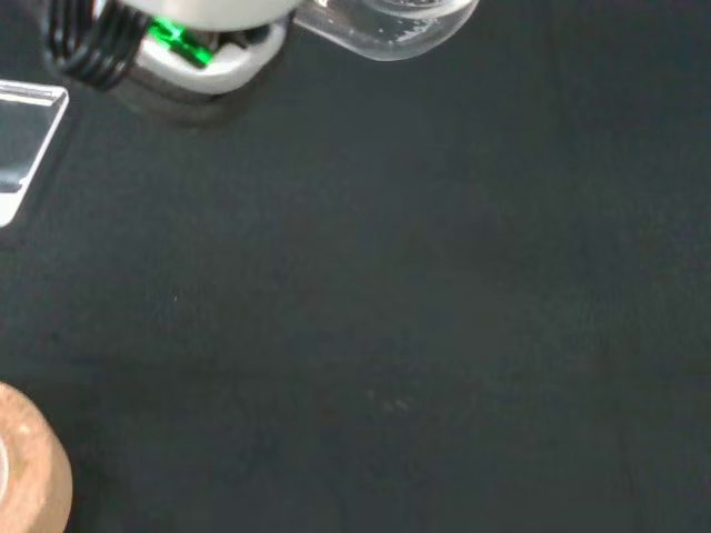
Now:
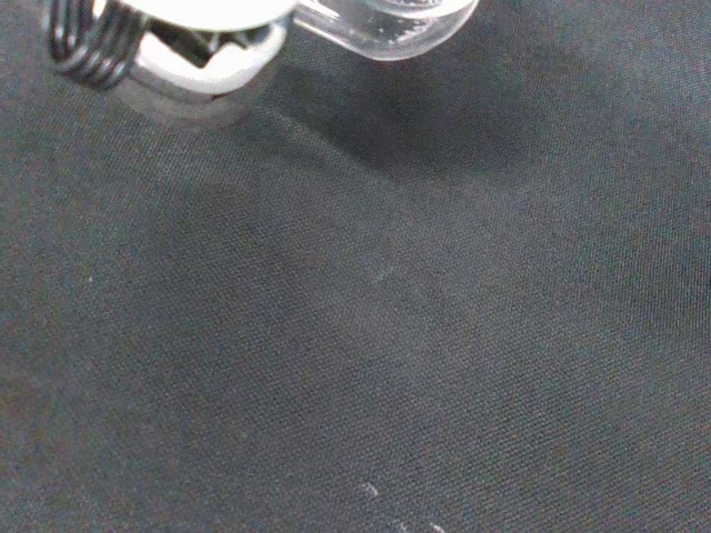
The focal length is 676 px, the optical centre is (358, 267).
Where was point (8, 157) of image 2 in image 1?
[196, 295]
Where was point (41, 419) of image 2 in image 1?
[238, 391]
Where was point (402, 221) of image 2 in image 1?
[365, 290]
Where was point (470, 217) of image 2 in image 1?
[394, 283]
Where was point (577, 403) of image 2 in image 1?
[453, 350]
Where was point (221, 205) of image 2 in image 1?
[287, 298]
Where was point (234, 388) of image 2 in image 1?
[310, 367]
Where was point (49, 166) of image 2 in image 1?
[213, 295]
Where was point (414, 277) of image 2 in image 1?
[375, 312]
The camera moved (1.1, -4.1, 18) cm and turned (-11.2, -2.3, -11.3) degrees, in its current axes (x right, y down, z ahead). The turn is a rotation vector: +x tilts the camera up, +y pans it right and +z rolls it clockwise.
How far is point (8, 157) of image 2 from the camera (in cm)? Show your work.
Match in image 1: (196, 295)
Lens distortion: small
Corrected for the turn = (196, 295) rotated by (11.2, 2.3, 11.3) degrees = (233, 133)
Disparity in x = 233 − 8 = 225 px
Pixels from centre = 233 − 358 = -125 px
Depth = (focal length × move right − pixels from centre × move ahead) / disparity = (676 × 1.1 − (-125) × 18) / 225 = (743.6 − (-2250)) / 225 = 2993.6 / 225 = 13.3 cm
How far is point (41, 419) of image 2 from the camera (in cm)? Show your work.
Match in image 1: (238, 391)
Lens distortion: small
Corrected for the turn = (238, 391) rotated by (11.2, 2.3, 11.3) degrees = (258, 235)
Disparity in x = 258 − 41 = 217 px
Pixels from centre = 258 − 358 = -100 px
Depth = (focal length × move right − pixels from centre × move ahead) / disparity = (676 × 1.1 − (-100) × 18) / 217 = (743.6 − (-1800)) / 217 = 2543.6 / 217 = 11.7 cm
